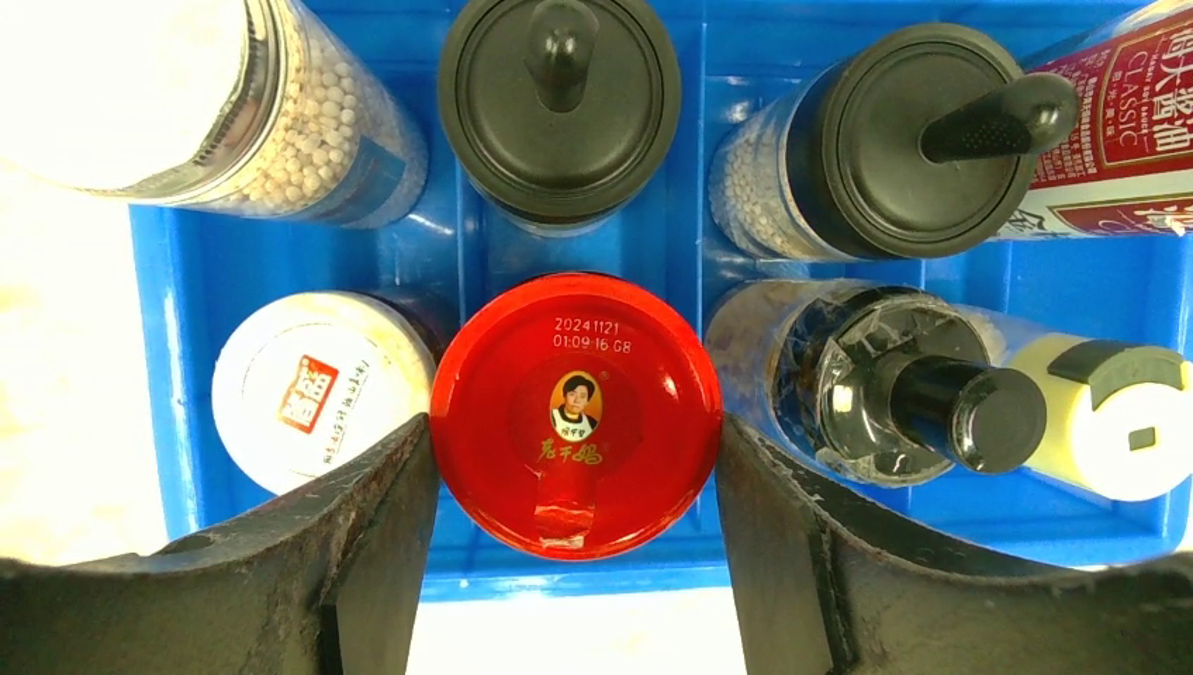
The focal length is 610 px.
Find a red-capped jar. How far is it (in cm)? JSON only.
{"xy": [577, 393], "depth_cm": 13.2}
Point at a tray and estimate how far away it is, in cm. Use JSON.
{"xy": [1107, 288], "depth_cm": 23.1}
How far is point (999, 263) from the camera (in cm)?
28.2
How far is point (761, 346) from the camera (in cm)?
19.9
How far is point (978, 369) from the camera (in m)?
0.143
